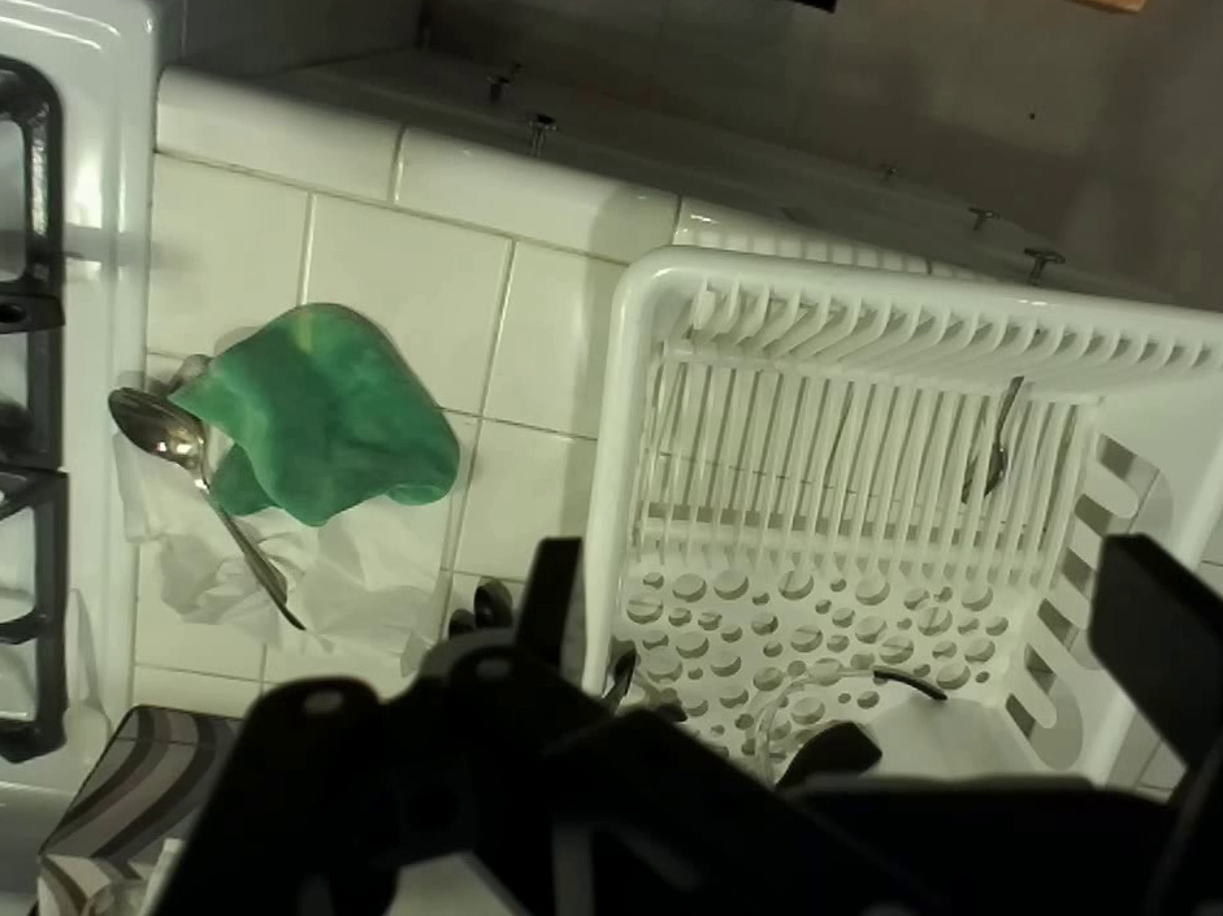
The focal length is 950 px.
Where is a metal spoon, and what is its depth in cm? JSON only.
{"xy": [160, 426], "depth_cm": 55.1}
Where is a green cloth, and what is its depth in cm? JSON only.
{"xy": [311, 391], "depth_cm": 55.5}
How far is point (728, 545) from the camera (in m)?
0.620
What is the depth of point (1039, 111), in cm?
147.4
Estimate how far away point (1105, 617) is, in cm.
15.6
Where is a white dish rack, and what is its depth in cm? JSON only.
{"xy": [812, 556], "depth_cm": 62.9}
